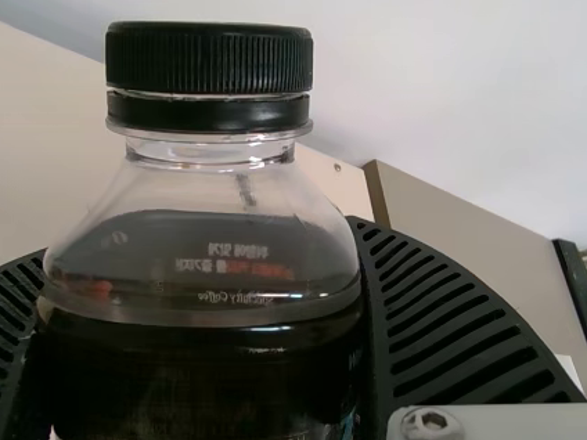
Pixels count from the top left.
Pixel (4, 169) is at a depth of 527 millimetres.
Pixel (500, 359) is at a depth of 84 millimetres.
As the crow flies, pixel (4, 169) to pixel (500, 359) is 553 millimetres.
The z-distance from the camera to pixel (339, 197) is 940 millimetres.
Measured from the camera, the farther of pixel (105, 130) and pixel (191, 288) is pixel (105, 130).
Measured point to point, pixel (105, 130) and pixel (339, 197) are 435 millimetres apart.
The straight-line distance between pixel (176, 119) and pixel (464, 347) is 60 millimetres.
